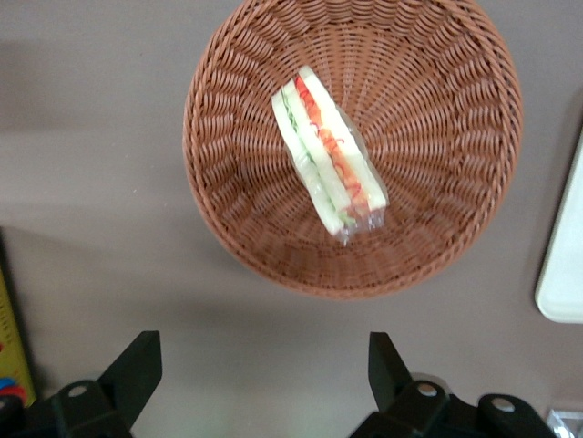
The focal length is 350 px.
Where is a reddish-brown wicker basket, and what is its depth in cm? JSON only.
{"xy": [229, 214], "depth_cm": 35.0}
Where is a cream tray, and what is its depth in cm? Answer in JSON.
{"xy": [567, 275], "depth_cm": 39.4}
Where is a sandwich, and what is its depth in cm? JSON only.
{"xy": [327, 155], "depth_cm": 26.7}
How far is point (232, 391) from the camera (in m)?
0.482
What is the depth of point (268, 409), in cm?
48.9
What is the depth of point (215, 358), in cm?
46.3
